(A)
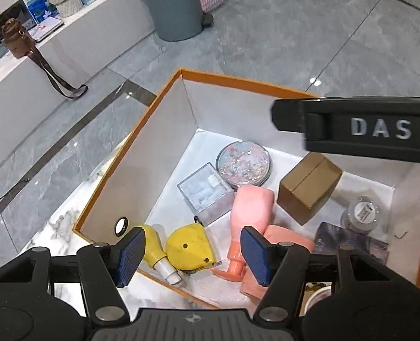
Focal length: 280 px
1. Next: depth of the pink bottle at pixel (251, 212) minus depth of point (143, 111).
around -73.9 centimetres
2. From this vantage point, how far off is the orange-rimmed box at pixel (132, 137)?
around 26.4 centimetres
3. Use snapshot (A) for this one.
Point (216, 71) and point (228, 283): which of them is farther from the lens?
point (216, 71)
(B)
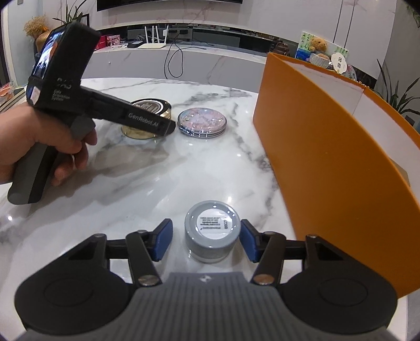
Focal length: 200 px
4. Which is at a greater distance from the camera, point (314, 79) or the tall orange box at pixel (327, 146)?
point (314, 79)
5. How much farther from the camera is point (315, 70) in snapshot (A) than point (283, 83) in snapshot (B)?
80.9 centimetres
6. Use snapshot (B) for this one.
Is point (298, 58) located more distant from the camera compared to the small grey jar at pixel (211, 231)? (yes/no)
yes
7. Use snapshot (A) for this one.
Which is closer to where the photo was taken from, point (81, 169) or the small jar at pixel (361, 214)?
the small jar at pixel (361, 214)
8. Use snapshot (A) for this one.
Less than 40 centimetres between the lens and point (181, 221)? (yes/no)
yes
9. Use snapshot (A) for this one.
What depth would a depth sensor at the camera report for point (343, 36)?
around 109.1 centimetres
